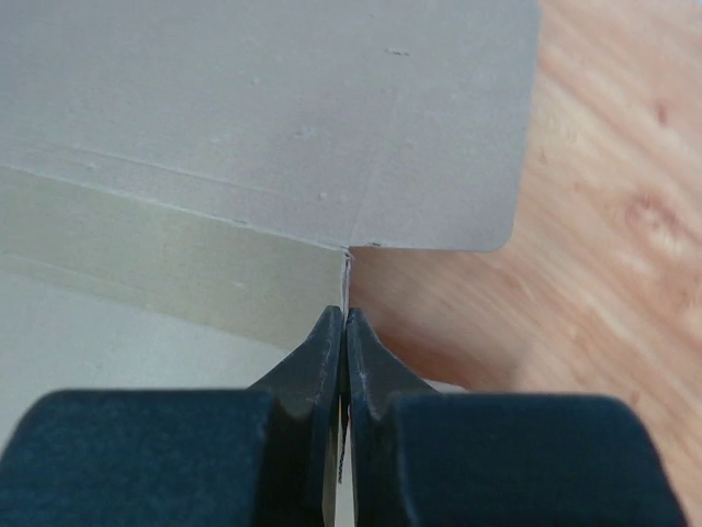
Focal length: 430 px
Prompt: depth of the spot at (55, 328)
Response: 24 centimetres

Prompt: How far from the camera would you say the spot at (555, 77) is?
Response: 29 centimetres

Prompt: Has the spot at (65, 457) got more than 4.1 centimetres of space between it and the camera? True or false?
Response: False

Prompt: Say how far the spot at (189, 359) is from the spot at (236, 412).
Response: 23 centimetres

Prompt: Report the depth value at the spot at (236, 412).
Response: 3 centimetres

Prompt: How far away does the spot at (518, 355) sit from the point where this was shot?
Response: 27 centimetres

